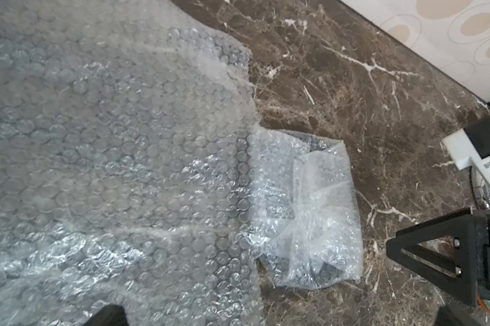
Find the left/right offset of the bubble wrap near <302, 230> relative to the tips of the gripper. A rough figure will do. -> 1 in right
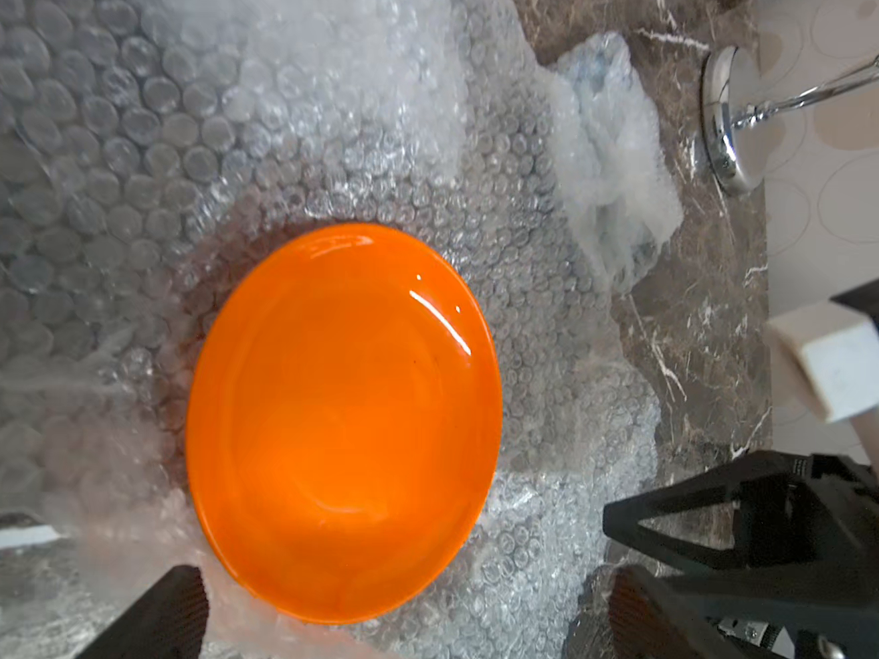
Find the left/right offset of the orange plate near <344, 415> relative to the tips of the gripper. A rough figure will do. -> 1 in left
